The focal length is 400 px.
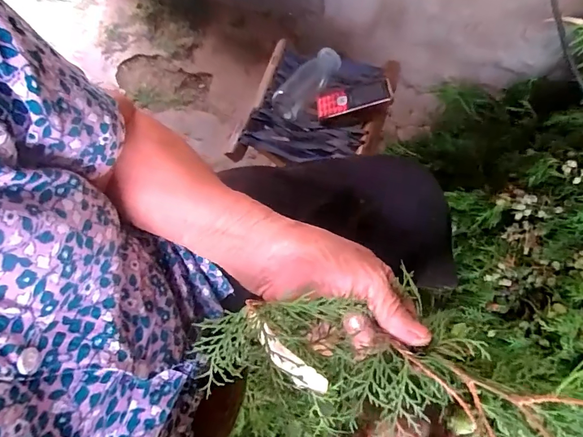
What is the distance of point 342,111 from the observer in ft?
2.143

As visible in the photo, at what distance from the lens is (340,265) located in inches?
10.40

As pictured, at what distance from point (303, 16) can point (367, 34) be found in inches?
7.17

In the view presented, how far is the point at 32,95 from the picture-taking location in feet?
0.719

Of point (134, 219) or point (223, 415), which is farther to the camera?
point (223, 415)

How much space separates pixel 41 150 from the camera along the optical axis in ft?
0.798

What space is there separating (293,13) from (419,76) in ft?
1.204

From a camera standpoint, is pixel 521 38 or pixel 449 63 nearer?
pixel 521 38

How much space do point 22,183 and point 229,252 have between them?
5.06 inches

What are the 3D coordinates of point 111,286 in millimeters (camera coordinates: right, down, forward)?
(-118, 44, 272)

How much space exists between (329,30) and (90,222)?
919mm

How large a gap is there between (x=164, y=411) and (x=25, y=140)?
0.197 m

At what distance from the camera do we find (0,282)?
216 mm

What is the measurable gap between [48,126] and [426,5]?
85.7 centimetres

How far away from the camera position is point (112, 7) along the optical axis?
1219mm

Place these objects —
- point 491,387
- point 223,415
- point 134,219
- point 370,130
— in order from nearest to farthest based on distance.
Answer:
point 491,387, point 134,219, point 223,415, point 370,130

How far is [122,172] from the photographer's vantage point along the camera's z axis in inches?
12.07

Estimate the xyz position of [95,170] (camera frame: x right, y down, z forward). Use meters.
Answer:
(-0.135, -0.034, 0.285)

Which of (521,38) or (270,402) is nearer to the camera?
(270,402)

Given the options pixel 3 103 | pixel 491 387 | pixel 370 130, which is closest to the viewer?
pixel 3 103

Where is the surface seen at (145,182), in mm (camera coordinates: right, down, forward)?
(-108, -28, 304)

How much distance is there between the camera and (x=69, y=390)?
0.799ft

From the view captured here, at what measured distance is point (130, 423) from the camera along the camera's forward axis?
0.276m
